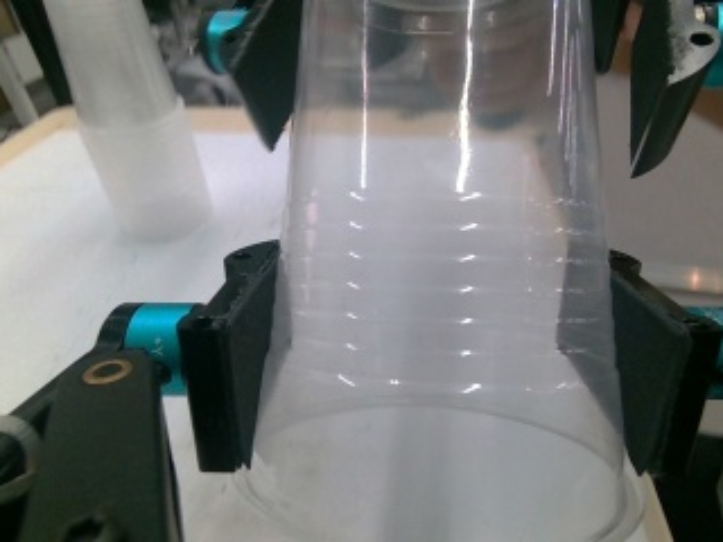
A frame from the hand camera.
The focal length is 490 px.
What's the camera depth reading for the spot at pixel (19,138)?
Roughly 0.554 meters from the viewpoint.
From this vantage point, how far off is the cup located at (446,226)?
Its depth is about 0.088 meters.
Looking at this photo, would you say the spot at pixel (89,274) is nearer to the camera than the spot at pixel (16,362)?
No.
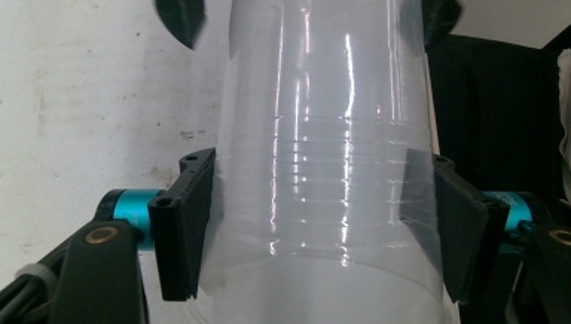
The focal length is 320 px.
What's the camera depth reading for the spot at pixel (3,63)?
Roughly 0.222 meters from the viewpoint.
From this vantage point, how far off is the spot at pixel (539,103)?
Its depth is about 0.334 meters.
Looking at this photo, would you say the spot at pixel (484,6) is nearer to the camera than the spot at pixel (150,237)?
No.
